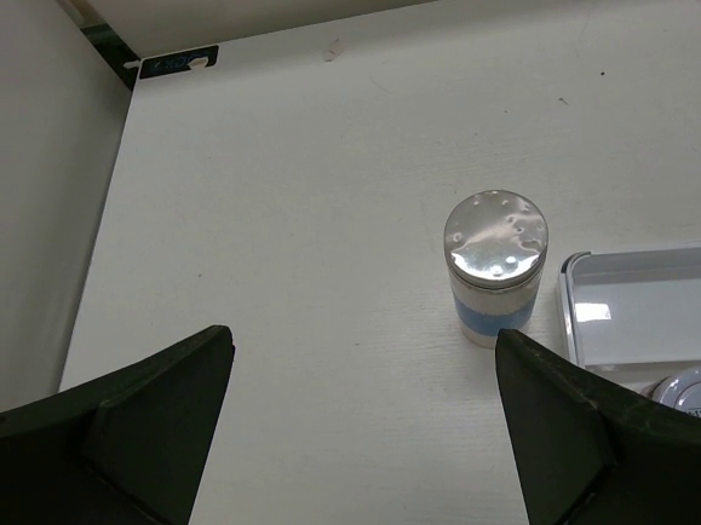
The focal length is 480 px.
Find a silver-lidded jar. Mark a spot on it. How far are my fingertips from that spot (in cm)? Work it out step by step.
Where the fingertips would meet: pixel (361, 338), depth: about 14.9 cm
Silver-lidded jar: pixel (496, 231), depth: about 26.3 cm
Forward = object depth - fingertip depth = 26.3 - 14.9 = 11.4 cm
Right of the fingertips: about 7.1 cm
Down from the fingertips: about -4.6 cm
Straight-line distance = sqrt(forward^2 + right^2 + down^2) = sqrt(11.4^2 + 7.1^2 + (-4.6)^2) = 14.2 cm
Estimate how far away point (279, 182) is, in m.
0.500
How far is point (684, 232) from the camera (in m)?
0.388
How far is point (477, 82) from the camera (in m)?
0.490
